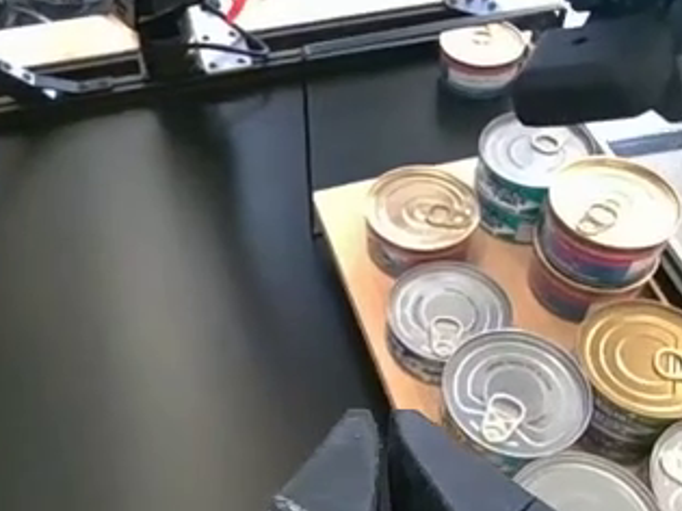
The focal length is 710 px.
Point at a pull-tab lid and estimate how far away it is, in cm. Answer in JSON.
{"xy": [613, 202], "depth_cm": 46.0}
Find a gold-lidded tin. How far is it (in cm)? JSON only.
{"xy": [425, 211], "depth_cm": 52.3}
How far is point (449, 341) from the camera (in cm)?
46.7
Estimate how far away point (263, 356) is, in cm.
55.1
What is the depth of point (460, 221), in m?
0.518
